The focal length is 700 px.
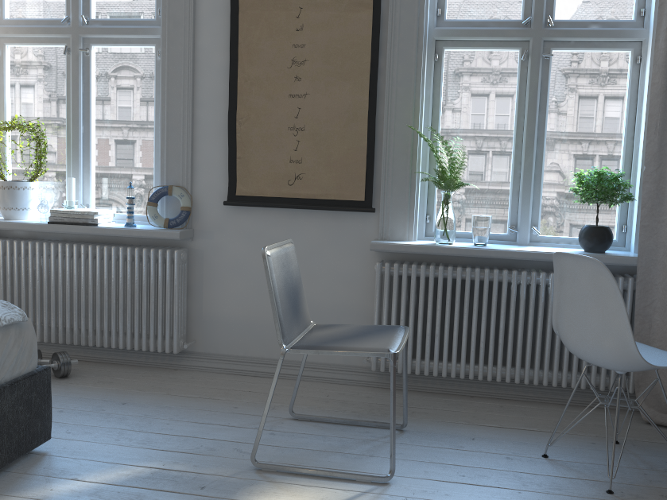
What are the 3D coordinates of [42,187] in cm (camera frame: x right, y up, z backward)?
(-165, 35, -402)

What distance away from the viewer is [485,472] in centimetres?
257

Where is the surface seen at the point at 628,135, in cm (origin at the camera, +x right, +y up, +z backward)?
(142, 55, -338)

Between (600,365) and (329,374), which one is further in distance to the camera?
(329,374)

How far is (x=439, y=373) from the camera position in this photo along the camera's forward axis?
11.7 feet

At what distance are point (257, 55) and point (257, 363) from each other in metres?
1.58

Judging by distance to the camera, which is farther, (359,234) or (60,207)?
(60,207)

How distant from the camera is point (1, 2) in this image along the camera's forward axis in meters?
3.93

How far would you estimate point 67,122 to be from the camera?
393 centimetres

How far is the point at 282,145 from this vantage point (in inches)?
140

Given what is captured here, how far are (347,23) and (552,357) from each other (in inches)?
74.8

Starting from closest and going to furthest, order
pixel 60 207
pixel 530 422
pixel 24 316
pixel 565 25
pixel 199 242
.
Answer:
pixel 24 316, pixel 530 422, pixel 565 25, pixel 199 242, pixel 60 207

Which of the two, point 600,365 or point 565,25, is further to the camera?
point 565,25

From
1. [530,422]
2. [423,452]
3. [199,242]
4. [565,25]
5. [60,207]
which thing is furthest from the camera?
[60,207]

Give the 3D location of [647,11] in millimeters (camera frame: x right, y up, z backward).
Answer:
(1472, 1118, -3286)

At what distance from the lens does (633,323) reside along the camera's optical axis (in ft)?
10.7

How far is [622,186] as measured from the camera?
3.40 m

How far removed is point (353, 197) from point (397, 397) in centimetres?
101

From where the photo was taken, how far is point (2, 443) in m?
2.38

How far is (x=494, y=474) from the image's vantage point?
2.56 m

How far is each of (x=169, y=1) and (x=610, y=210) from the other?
96.6 inches

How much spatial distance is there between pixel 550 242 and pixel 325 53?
57.3 inches

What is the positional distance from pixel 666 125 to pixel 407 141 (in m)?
1.16
